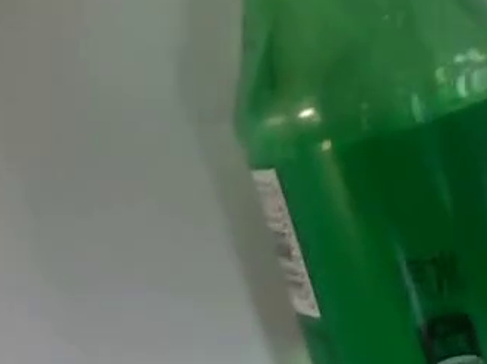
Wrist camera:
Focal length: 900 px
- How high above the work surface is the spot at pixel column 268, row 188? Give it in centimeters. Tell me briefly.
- Its height is 3.9 centimetres.
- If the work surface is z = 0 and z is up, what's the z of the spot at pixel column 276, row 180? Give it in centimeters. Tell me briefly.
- Its height is 4.2 centimetres.
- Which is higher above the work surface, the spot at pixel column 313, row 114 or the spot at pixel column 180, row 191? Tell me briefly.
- It's the spot at pixel column 313, row 114.
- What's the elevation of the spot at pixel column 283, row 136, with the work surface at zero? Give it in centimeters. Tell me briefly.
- Its height is 4.6 centimetres.
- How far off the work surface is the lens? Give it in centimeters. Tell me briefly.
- The camera is at 22.8 centimetres.
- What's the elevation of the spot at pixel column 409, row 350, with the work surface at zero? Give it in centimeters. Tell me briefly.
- Its height is 5.7 centimetres.
